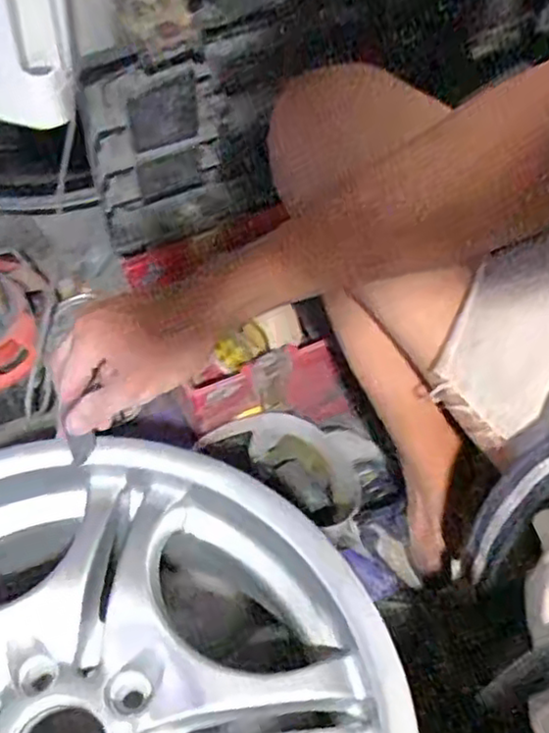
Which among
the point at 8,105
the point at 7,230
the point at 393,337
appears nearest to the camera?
the point at 393,337

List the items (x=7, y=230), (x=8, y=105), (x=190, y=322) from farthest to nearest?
(x=7, y=230) → (x=8, y=105) → (x=190, y=322)

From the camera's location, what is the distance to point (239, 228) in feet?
2.630

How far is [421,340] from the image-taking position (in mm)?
516

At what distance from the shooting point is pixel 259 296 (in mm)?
462

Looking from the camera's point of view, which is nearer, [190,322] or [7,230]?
[190,322]

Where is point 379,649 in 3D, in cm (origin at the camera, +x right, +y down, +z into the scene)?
(7.1, 19.5, 46.4)

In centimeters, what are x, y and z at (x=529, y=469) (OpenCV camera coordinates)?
(15.4, 6.7, 44.0)

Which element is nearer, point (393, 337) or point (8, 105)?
point (393, 337)

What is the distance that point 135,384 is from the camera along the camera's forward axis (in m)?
0.463

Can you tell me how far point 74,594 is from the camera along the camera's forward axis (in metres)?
0.499

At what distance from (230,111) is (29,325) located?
0.303m

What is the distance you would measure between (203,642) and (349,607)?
0.797 ft

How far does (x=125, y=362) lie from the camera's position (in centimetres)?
45.9

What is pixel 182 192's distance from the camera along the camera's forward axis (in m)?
0.755

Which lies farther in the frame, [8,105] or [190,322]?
[8,105]

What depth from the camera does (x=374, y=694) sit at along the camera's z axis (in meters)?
0.454

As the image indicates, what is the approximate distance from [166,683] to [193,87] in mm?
516

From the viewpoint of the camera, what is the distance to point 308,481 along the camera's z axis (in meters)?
0.731

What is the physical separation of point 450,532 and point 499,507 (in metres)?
0.171

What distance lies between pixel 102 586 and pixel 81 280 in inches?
20.27

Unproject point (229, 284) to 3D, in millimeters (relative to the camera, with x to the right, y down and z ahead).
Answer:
(-30, -48, 453)

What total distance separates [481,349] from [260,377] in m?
0.256
